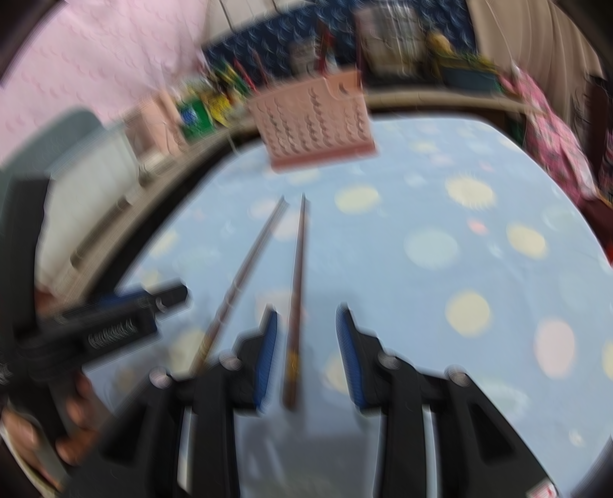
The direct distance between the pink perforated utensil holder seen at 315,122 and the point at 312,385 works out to 34.4cm.
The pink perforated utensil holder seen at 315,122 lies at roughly 32.3cm from the camera.
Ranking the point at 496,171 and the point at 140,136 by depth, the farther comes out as the point at 140,136.
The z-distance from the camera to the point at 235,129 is 62.3cm.
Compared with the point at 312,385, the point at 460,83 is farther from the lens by 36.8cm.
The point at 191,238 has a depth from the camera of 32.6cm.
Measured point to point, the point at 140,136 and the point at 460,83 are 108.5cm apart.
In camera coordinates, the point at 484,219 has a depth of 18.5cm.
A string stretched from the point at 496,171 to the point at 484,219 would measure 11.9cm.
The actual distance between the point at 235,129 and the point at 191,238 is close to 46.8cm.
